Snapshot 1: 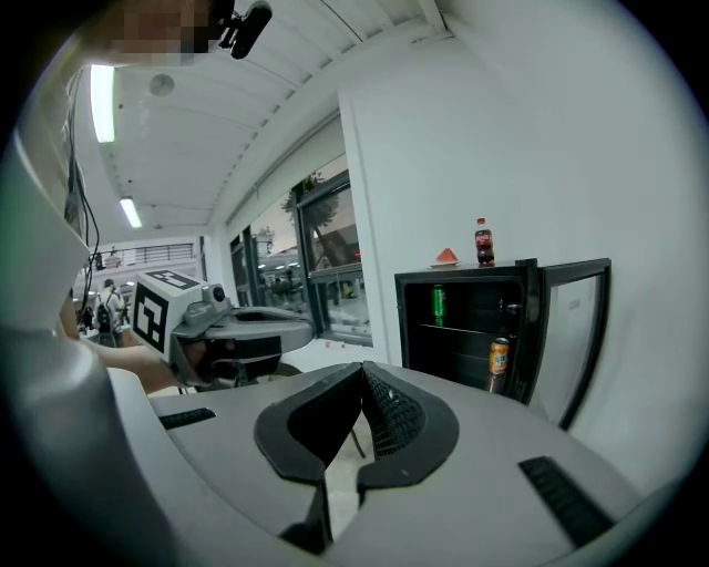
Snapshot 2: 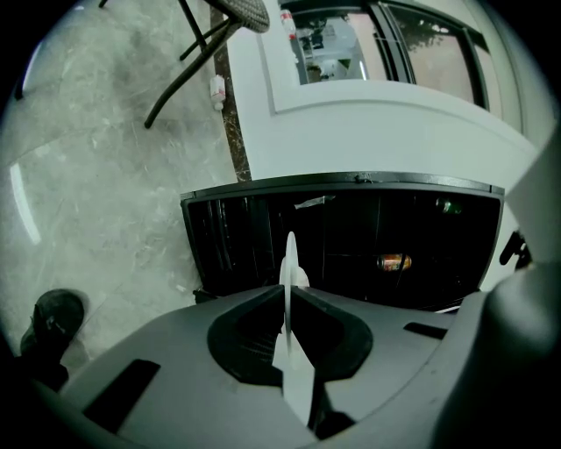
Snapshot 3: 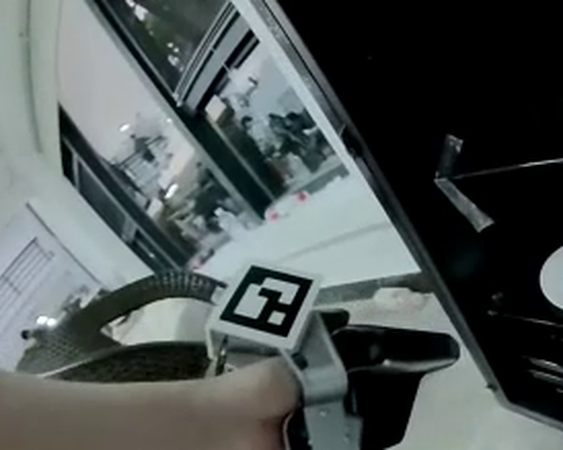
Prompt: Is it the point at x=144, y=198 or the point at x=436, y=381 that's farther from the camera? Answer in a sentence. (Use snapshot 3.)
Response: Measured from the camera, the farther of the point at x=144, y=198 and the point at x=436, y=381 is the point at x=144, y=198.

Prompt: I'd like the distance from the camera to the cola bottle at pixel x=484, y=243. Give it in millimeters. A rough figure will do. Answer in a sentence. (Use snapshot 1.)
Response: The camera sees the cola bottle at pixel x=484, y=243 at a depth of 500 millimeters.

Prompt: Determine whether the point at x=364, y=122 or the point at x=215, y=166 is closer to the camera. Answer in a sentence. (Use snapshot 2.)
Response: Looking at the point at x=364, y=122 and the point at x=215, y=166, what sits nearer the lens is the point at x=364, y=122.

